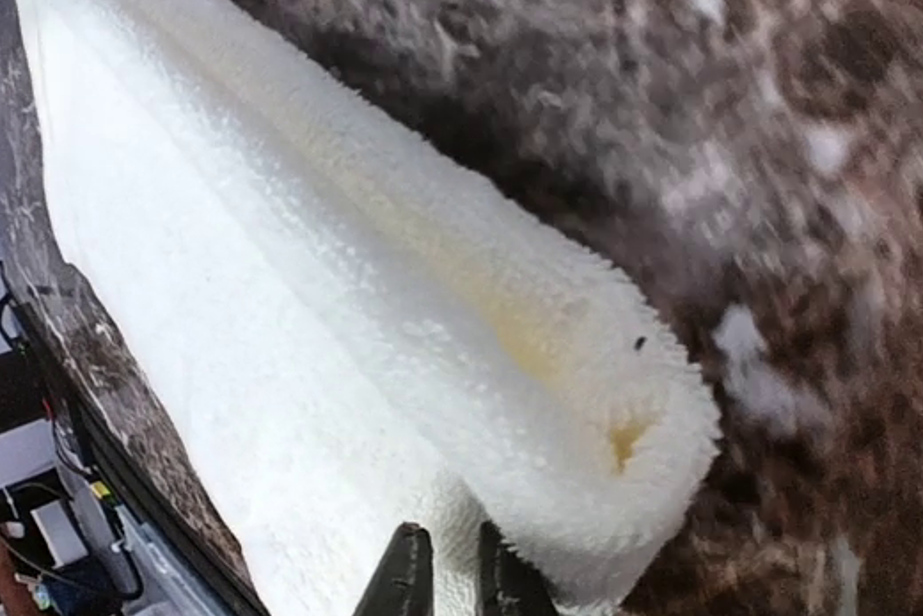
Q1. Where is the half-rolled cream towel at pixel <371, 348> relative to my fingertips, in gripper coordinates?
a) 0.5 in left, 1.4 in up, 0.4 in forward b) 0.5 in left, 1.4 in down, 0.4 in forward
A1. a) 0.5 in left, 1.4 in up, 0.4 in forward

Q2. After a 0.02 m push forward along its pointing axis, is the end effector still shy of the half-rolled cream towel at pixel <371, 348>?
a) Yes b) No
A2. b) No

